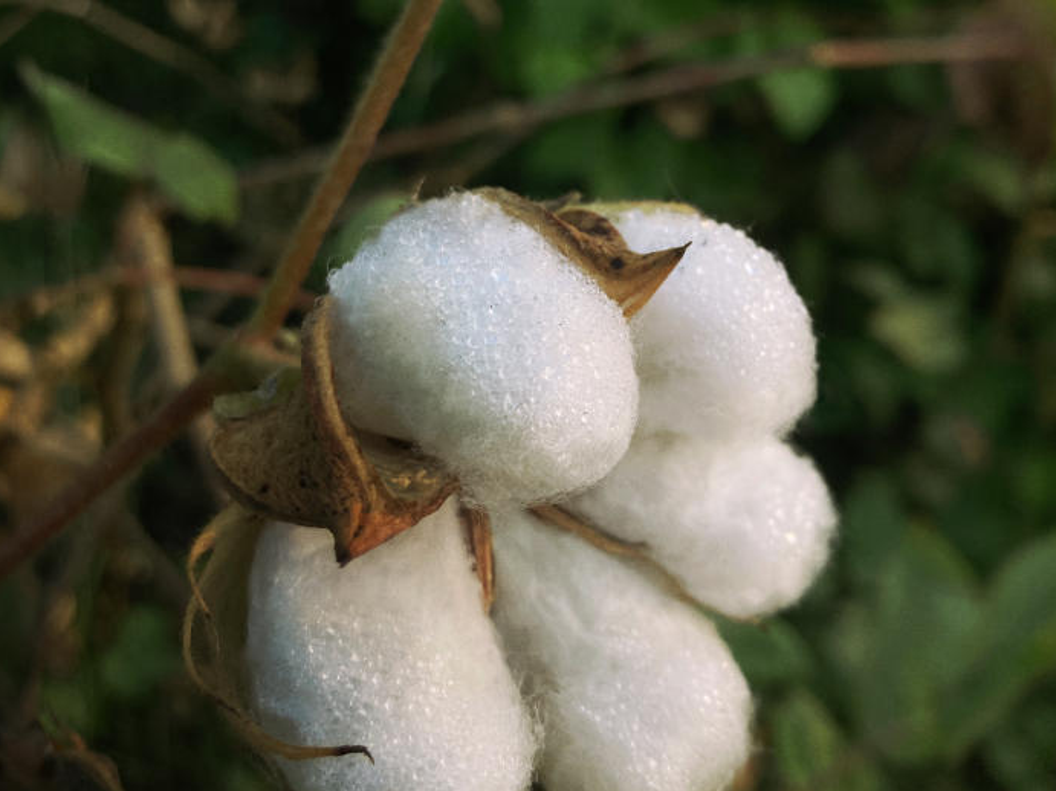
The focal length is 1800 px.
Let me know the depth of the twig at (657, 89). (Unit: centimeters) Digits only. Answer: 26.9
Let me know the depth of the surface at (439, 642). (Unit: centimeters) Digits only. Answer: 14.6
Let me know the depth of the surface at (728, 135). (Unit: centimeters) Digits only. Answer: 32.0
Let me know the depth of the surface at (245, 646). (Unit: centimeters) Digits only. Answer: 14.5
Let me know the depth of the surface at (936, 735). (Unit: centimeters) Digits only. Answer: 24.6
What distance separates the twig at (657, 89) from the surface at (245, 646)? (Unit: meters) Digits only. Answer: 0.146
